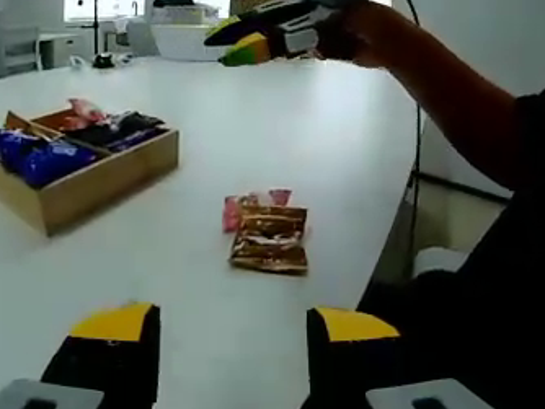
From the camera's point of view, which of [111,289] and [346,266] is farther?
[346,266]

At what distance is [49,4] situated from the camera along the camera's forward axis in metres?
3.37

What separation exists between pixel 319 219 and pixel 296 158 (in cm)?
15.2

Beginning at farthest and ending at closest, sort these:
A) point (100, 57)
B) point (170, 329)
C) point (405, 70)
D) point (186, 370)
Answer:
point (100, 57) → point (405, 70) → point (170, 329) → point (186, 370)

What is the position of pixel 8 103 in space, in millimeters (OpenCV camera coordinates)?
(-587, -207, 574)

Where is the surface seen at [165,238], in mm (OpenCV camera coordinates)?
(-91, 31, 286)

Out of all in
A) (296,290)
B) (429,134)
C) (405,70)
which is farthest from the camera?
(429,134)

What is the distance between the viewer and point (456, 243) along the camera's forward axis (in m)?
1.71

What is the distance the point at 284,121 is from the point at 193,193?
322 mm

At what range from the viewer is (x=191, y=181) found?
382mm

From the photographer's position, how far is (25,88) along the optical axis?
698mm

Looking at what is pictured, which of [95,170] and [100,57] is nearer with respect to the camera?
[95,170]

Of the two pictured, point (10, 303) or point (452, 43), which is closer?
point (10, 303)

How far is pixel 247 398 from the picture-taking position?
0.563 feet

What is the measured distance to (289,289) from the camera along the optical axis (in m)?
0.26

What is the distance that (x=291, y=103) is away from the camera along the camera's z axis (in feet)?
2.52

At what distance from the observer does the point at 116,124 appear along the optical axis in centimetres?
32.6

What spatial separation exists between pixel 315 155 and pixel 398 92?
78.9cm

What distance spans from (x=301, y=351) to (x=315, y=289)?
0.200ft

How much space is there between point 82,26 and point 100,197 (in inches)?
160.00

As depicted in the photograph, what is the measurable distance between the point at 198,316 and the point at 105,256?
0.10 m

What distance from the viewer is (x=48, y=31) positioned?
3.58 metres

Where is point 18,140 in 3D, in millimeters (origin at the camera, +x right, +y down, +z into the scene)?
(-226, -49, 242)
